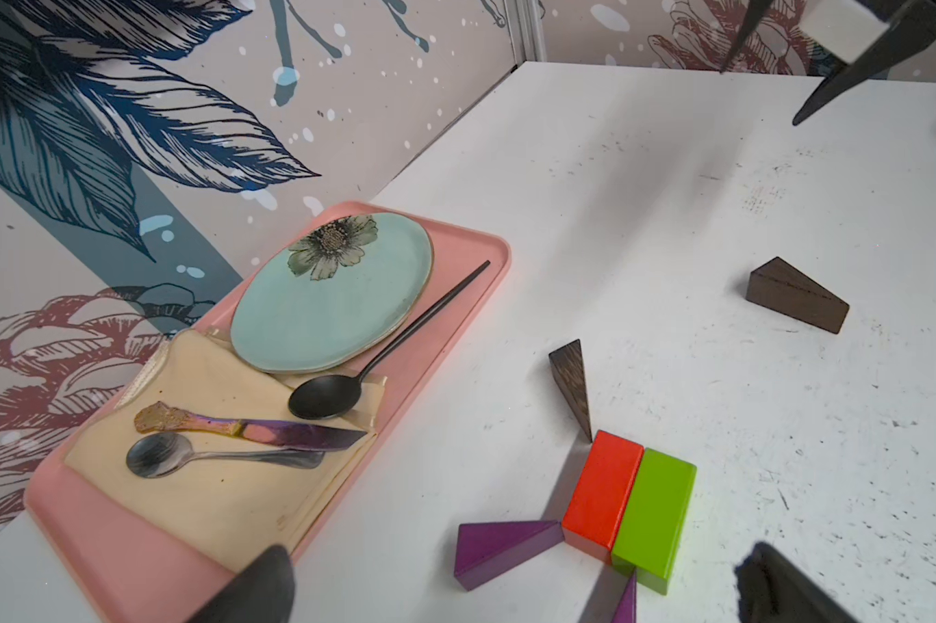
Q1. Would the red block seen at (593,519) remain out ahead of the end effector after it moves 70mm forward? Return a boolean.
A1. true

Q2. In this picture, the red block seen at (593,519) is left of the gripper or right?
A2. right

